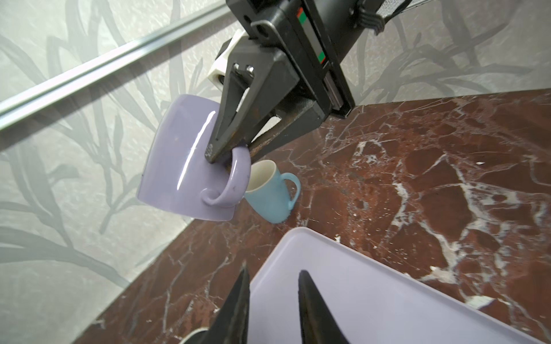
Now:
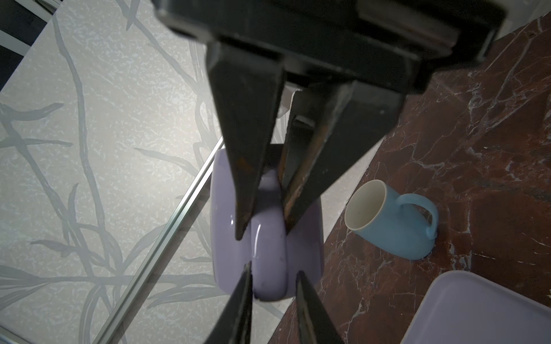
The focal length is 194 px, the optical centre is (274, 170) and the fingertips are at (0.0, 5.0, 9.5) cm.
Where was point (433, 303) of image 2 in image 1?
[282, 247]
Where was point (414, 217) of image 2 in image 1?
[285, 191]
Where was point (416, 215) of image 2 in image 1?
[286, 191]
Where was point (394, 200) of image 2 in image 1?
[279, 175]
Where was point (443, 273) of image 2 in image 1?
[292, 229]
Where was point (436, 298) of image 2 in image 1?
[285, 243]
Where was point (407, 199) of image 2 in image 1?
[287, 176]
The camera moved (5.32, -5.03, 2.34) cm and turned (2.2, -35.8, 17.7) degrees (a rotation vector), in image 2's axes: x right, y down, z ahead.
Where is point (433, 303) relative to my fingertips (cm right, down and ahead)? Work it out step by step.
Same point in image 1: (282, 247)
Lens distortion: small
Corrected for the turn = (282, 247) rotated by (-2.2, 35.8, -17.7) degrees = (464, 251)
Shift in y = 251 - 303 = -52 px
Pixels from centre = 251 - 170 = 81 px
Depth = (focal length * move down - pixels from centre * move ahead) / shift = (194 * (-5.03) - 81 * 2.34) / (-52) = (-975.82 - 189.54) / (-52) = -1165.36 / (-52) = 22.4 cm
Right of the camera ~ 18.5 cm
Down from the camera ~ 14.4 cm
From the fingertips = (right, down, depth) - fingertips = (18.5, 14.4, 22.4) - (0.0, 5.0, 9.5) = (18.5, 9.4, 12.9) cm
Between the fingers? no
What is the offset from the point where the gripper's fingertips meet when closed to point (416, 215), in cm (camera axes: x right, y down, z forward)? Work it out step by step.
Same point in image 1: (286, 191)
Lens distortion: small
Corrected for the turn = (286, 191) rotated by (-2.2, 35.8, -17.7) degrees = (441, 177)
Shift in y = 177 - 215 = -38 px
Pixels from centre = 177 - 170 = 7 px
Depth = (focal length * move down - pixels from centre * move ahead) / shift = (194 * (-5.03) - 7 * 2.34) / (-38) = (-975.82 - 16.38) / (-38) = -992.2 / (-38) = 26.1 cm
Right of the camera ~ 19.3 cm
Down from the camera ~ 5.6 cm
From the fingertips = (right, down, depth) - fingertips = (19.3, 5.6, 26.1) - (0.0, 5.0, 9.5) = (19.3, 0.6, 16.6) cm
Between the fingers? no
